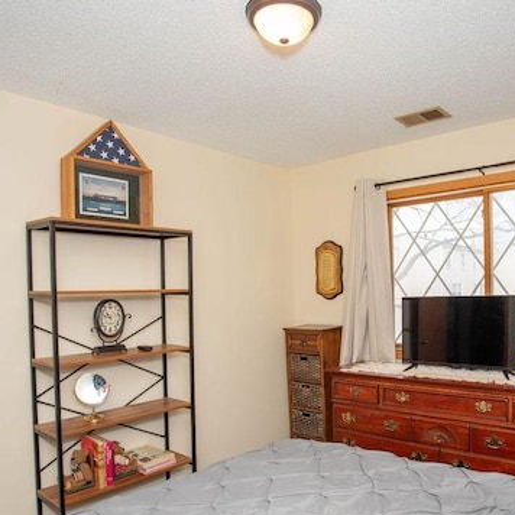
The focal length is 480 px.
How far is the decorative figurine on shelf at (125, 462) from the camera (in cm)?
273.0
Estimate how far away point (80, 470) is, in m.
2.625
